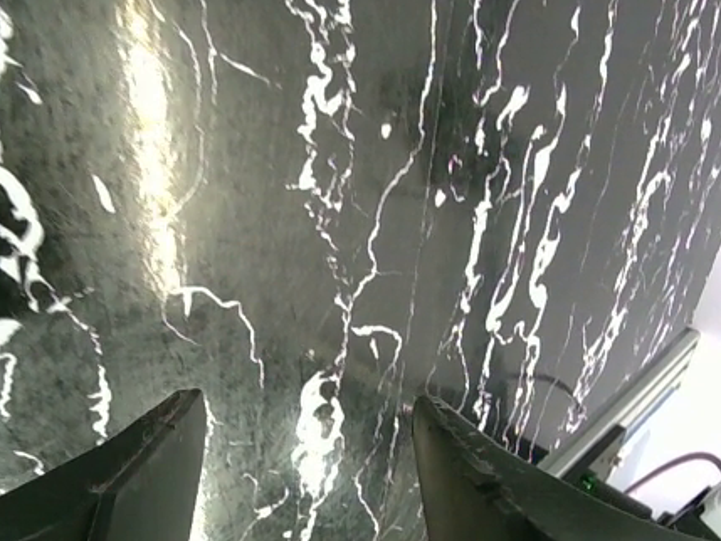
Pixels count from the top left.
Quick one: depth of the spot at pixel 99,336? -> ~6.5 in
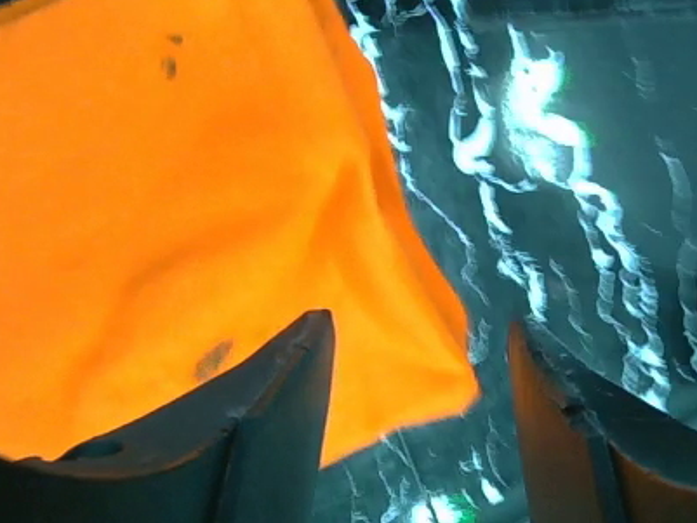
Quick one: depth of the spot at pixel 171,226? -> ~9.8 in
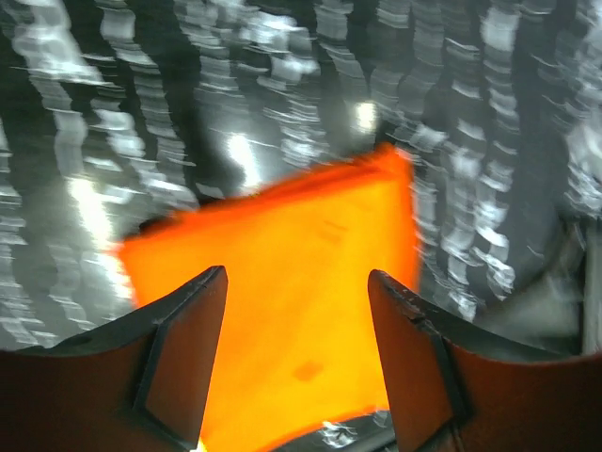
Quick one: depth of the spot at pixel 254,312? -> ~10.1 in
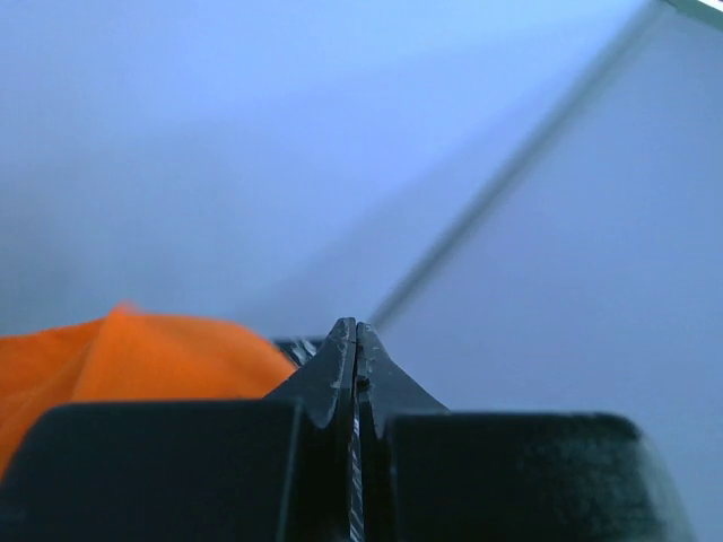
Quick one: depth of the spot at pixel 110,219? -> ~21.9 in
